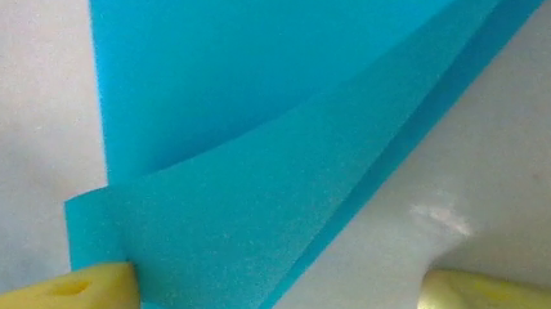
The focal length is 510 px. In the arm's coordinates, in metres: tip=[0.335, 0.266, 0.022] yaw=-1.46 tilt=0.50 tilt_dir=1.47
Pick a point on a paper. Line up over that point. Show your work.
Paper: pixel (298, 56)
Where the gripper would land: (292, 283)
Offset right in the image: about 0.001 m
Offset up in the image: about 0.045 m
Image right, in the arm's axes = (cos(yaw), sin(yaw)) = (cos(-1.46), sin(-1.46)) = (0.111, -0.994)
Image up, in the arm's axes = (-sin(yaw), cos(yaw)) = (0.994, 0.111)
Move = offset right * image right + offset up * image up = 0.001 * (0.111, -0.994) + 0.045 * (0.994, 0.111) = (0.045, 0.004) m
Goal = tip + move = (0.335, 0.266) + (0.045, 0.004) = (0.380, 0.270) m
Length of the move = sqrt(0.045^2 + 0.004^2) = 0.045 m
Already lined up (within 0.02 m)? 0.045 >= 0.02, so no
